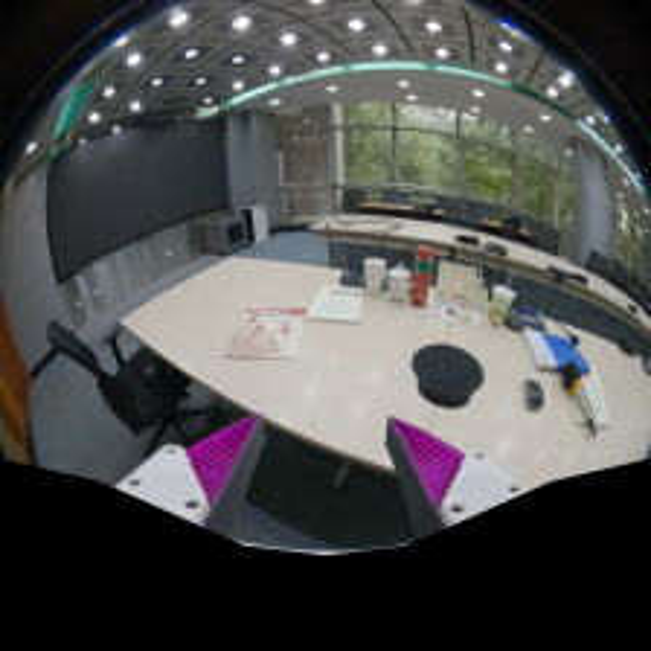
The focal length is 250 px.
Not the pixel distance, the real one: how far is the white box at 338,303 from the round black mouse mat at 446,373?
46.2 cm
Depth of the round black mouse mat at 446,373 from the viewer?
60.3 cm
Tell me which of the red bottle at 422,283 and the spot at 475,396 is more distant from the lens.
The red bottle at 422,283
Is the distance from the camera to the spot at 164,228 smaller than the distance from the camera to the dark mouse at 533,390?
No
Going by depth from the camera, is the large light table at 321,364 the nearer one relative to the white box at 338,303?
Yes
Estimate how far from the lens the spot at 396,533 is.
77.4 cm
